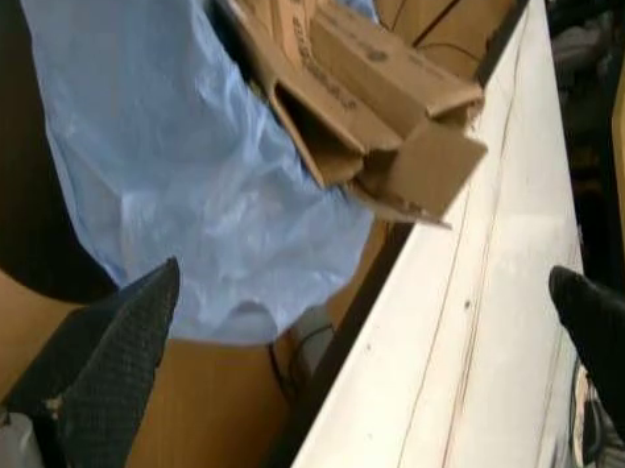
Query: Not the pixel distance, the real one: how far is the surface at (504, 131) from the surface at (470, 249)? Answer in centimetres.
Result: ~17 centimetres
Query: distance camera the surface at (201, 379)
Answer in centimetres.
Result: The camera is 110 centimetres from the surface at (201, 379).
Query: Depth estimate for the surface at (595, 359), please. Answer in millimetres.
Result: 97 millimetres, roughly.
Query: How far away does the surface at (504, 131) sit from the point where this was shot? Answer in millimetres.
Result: Estimated at 595 millimetres.
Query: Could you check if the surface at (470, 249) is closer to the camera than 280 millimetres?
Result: no
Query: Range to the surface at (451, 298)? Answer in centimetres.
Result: That's 47 centimetres.
